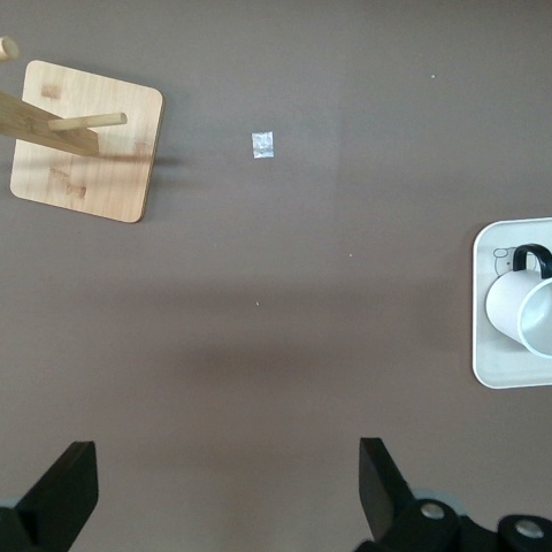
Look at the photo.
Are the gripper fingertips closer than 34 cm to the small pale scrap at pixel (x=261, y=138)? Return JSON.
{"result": false}
